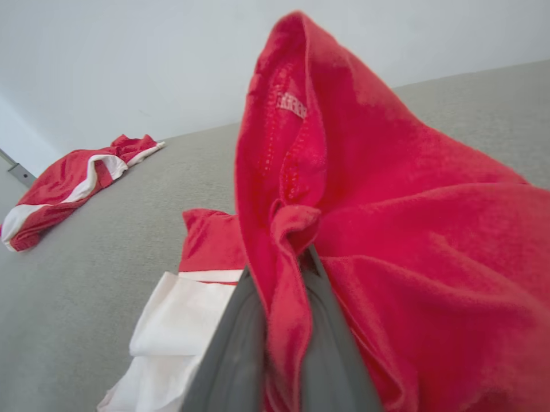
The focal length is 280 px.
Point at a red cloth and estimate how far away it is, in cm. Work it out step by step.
Location: (88, 169)
Opposite edges: (0, 237), (129, 138)
Span in the image = √((129 - 0)² + (237 - 138)²) = 163 px
Real span ≈ 26.3 cm
Distance from the camera = focal length × real span / span in the image = 280 × 26.3 / 163 = 45.2 cm
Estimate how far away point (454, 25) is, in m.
0.42
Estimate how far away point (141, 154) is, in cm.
49.4
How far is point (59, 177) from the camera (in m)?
0.51
